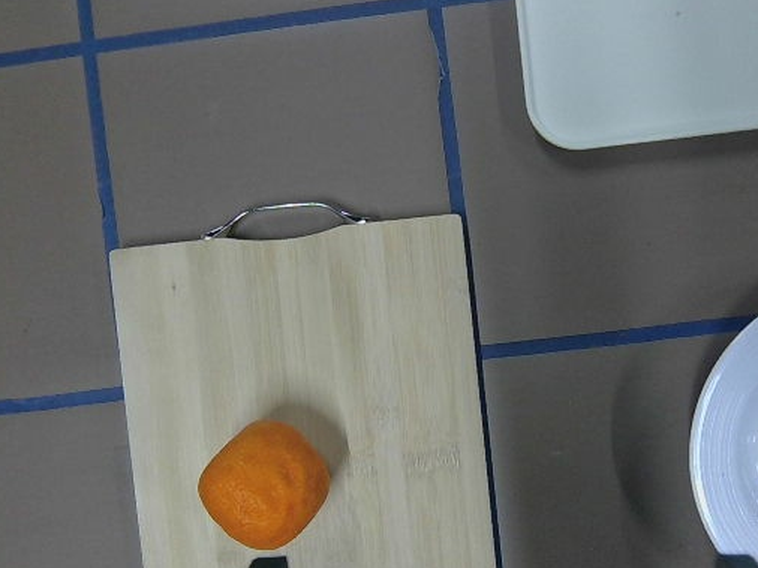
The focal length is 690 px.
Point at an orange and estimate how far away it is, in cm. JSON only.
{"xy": [264, 481], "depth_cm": 41.1}
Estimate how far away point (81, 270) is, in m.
0.48
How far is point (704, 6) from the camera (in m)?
0.46
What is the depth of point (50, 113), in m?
0.48
